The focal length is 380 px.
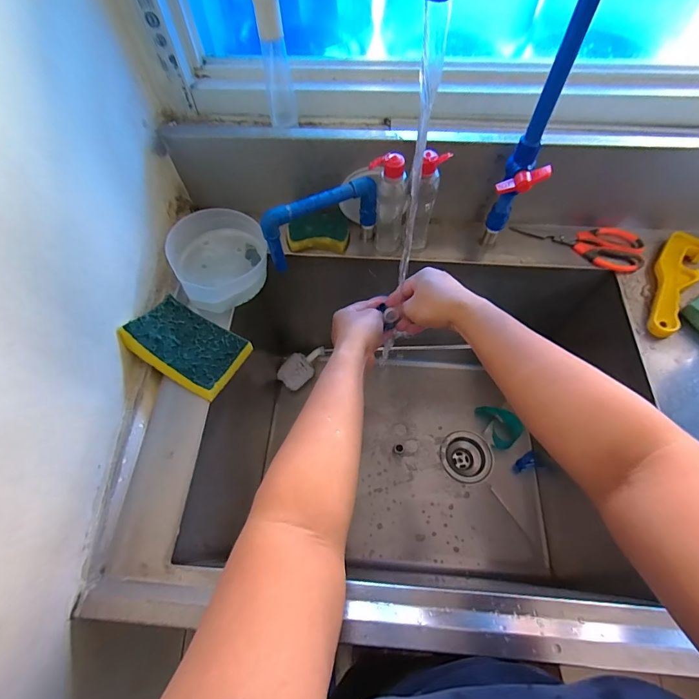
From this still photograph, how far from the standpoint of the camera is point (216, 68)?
57.5 cm

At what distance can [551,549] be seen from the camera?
0.76 meters

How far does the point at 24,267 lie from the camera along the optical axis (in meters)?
0.34

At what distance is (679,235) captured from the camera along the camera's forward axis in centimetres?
61.5

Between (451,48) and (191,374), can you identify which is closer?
(191,374)

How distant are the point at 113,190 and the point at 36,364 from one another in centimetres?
24.8

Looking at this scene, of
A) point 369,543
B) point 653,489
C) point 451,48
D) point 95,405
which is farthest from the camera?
point 369,543

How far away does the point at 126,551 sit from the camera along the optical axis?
422 mm

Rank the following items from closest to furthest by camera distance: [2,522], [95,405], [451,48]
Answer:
[2,522] → [95,405] → [451,48]

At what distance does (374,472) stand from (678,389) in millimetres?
546

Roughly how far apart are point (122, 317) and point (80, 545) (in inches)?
10.49

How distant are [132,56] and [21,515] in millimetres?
594

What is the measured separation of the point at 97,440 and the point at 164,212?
373 millimetres

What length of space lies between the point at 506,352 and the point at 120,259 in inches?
18.99

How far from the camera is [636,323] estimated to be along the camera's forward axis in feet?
1.86

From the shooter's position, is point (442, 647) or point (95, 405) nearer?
point (442, 647)

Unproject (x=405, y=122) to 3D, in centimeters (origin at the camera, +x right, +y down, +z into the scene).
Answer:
(8.8, -35.9, 59.4)

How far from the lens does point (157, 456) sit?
472 mm

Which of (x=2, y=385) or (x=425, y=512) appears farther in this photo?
(x=425, y=512)

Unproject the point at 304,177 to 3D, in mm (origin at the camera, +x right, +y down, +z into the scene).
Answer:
(-73, -275, 599)

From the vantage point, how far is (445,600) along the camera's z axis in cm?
40.9

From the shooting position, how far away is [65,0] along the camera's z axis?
0.39 metres

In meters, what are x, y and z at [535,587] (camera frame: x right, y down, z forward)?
(0.358, 0.459, 0.735)
